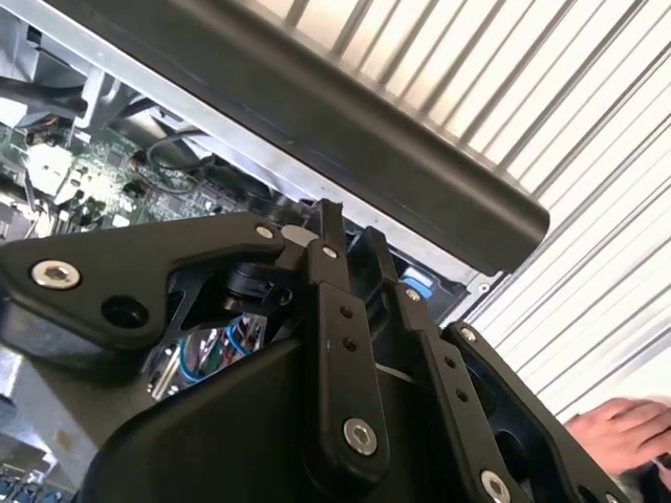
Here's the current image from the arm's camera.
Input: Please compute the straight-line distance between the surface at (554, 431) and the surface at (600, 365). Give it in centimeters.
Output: 40 centimeters
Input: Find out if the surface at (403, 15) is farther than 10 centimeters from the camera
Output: yes
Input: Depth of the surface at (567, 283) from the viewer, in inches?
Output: 15 inches
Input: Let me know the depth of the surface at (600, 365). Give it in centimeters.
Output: 42 centimeters
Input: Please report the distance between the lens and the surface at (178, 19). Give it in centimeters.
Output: 15 centimeters
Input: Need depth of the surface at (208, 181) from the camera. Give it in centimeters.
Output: 34 centimeters
